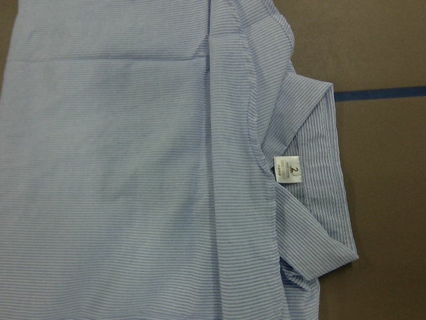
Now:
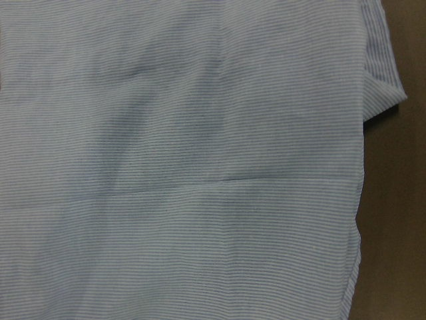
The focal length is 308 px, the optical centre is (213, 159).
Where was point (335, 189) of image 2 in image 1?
out of view
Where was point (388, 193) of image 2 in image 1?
out of view
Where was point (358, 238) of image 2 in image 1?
out of view
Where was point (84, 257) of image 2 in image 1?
out of view
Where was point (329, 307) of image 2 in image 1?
out of view
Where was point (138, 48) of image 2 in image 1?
[123, 172]
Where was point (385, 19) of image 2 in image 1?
[343, 181]
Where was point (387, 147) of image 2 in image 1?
[341, 299]
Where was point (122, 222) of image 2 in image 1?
out of view
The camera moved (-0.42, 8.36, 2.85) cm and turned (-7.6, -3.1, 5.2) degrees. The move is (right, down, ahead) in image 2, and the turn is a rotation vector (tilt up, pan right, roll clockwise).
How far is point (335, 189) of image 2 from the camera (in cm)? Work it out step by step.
In image 1: out of view, so can't triangulate
Depth by eye ≈ 22.3 cm
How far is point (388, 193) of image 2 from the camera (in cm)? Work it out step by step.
In image 1: out of view, so can't triangulate
Depth by eye ≈ 24.1 cm
